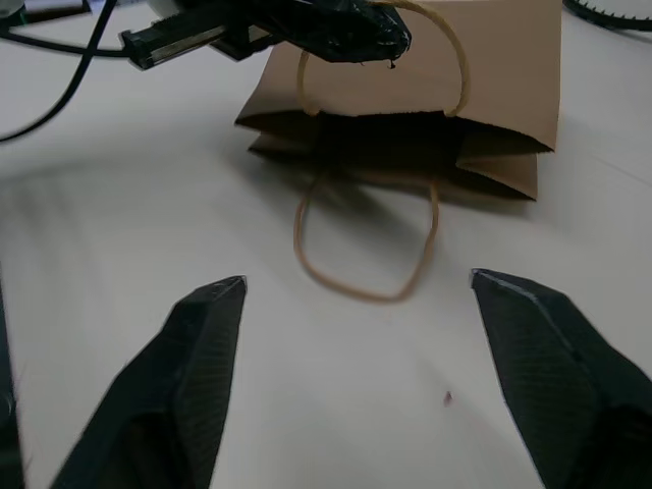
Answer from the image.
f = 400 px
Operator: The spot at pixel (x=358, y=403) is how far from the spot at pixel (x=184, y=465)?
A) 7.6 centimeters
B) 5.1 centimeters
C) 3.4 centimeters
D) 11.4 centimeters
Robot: D
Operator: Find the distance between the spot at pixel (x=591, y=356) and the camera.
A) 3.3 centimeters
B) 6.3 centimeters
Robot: B
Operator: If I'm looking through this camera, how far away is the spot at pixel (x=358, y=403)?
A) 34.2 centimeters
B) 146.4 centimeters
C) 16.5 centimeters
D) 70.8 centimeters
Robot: C
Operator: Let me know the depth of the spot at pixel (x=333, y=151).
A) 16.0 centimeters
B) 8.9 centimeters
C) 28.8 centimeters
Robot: C
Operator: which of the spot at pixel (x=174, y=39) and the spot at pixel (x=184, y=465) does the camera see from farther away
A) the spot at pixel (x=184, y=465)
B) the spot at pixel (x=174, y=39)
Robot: B
